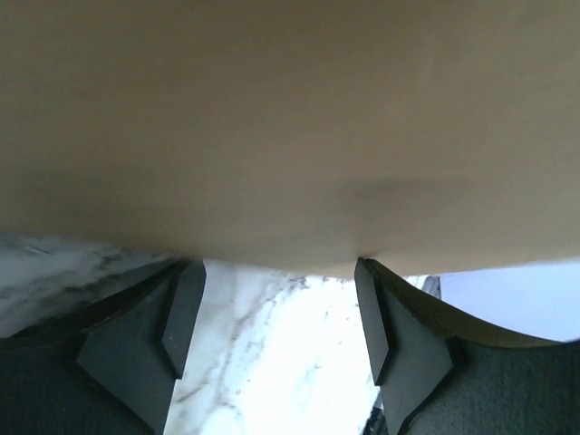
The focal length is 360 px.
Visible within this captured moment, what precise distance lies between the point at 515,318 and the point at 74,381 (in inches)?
25.78

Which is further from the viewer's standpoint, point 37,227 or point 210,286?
point 210,286

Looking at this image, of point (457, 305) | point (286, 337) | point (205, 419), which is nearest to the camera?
point (205, 419)

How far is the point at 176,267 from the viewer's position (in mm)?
128

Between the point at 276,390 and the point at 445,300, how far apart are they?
19.66 inches

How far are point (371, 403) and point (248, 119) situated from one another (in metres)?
0.35

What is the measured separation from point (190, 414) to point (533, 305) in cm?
58.2

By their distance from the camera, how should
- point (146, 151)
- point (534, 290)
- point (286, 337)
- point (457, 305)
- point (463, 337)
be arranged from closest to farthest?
point (463, 337) → point (146, 151) → point (286, 337) → point (534, 290) → point (457, 305)

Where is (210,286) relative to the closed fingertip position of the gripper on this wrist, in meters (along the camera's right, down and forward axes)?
(-0.032, 0.011, 0.016)

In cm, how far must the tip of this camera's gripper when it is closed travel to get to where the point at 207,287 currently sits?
3.7

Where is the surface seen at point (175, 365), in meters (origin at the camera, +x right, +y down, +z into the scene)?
(-0.040, 0.049, 0.120)

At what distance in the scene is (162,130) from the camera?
0.08m

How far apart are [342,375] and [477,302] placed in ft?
1.34

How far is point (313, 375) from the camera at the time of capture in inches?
9.79

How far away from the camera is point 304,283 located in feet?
0.78

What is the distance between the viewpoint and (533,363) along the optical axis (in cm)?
4.5

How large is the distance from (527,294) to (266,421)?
1.708 feet

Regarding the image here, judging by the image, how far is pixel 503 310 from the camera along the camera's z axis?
576mm

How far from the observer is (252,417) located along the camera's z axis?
0.627 feet

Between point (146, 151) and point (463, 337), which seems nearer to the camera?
point (463, 337)

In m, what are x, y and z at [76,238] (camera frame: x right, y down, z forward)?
(-0.070, 0.005, 0.114)

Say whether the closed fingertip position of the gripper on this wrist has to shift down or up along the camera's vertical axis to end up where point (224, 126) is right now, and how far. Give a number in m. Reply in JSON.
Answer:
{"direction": "up", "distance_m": 0.041}

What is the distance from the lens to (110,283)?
0.407 feet

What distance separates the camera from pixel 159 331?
0.11 meters

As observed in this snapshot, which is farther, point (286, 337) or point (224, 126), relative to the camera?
point (286, 337)

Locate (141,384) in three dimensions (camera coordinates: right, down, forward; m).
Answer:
(-0.041, 0.044, 0.095)

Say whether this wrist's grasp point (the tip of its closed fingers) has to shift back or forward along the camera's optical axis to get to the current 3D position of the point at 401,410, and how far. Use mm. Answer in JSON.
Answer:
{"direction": "back", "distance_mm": 55}
